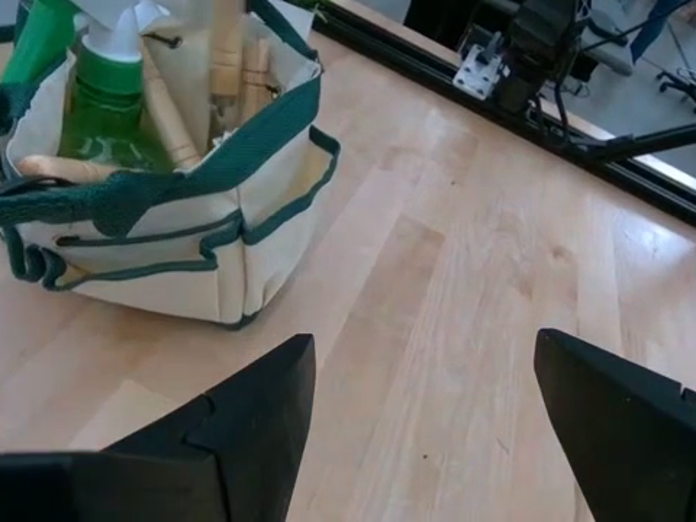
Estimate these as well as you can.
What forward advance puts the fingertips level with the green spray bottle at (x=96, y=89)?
approx. 15.7 centimeters
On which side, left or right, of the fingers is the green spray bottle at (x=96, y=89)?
left
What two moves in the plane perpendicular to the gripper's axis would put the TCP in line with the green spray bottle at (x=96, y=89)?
15.5 centimeters left, 5.9 centimeters up
